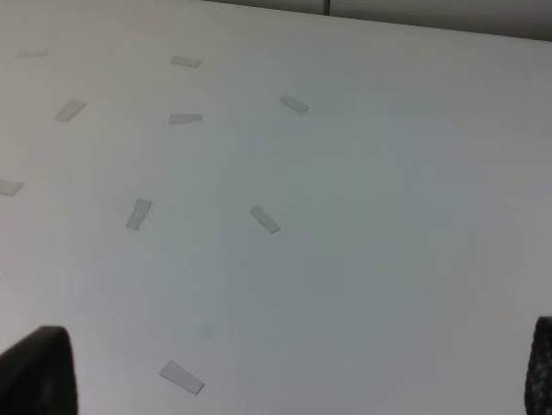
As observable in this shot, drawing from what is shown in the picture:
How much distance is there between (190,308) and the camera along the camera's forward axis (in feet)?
1.313

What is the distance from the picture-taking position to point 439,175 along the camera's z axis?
0.481m

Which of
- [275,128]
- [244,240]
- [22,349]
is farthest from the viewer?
[275,128]

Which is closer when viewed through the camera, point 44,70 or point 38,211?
point 38,211

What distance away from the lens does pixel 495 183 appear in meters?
0.472

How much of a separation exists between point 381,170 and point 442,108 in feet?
0.329

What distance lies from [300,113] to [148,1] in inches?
10.70

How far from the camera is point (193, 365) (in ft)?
1.219

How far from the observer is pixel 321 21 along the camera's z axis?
2.123 feet

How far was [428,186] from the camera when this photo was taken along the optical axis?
0.472 metres

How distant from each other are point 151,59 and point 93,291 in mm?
288

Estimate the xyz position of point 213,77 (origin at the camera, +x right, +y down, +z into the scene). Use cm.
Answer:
(-6.2, -12.7, 58.4)

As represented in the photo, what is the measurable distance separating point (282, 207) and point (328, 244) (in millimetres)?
51

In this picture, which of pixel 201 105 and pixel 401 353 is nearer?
pixel 401 353

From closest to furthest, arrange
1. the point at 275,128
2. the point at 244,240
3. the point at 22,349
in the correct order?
the point at 22,349 → the point at 244,240 → the point at 275,128

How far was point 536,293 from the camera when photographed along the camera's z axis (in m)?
0.401

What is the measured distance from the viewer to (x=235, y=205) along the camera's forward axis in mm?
466

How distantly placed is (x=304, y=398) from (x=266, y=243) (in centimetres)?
12.3

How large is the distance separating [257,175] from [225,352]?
16.4 centimetres

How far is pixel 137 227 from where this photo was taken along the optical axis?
452mm

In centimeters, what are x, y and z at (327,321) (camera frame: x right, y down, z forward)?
(3.5, 7.6, 39.1)

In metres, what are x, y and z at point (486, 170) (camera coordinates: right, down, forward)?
(0.171, -0.030, 0.482)
